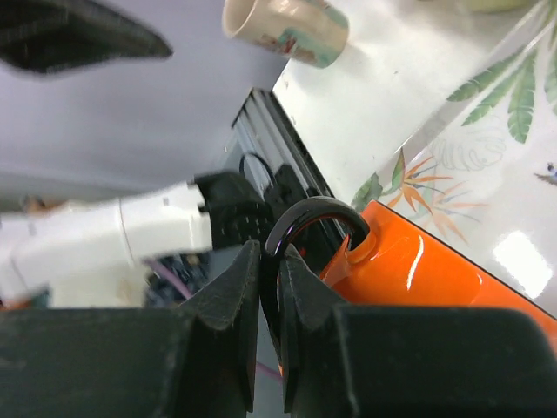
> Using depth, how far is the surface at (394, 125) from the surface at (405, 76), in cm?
5.3cm
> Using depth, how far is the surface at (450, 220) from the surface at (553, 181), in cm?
7.9cm
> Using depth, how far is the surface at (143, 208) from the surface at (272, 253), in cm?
25.8cm
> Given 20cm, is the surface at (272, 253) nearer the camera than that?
yes
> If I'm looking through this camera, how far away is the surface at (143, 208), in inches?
13.5in
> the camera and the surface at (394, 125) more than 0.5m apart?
no
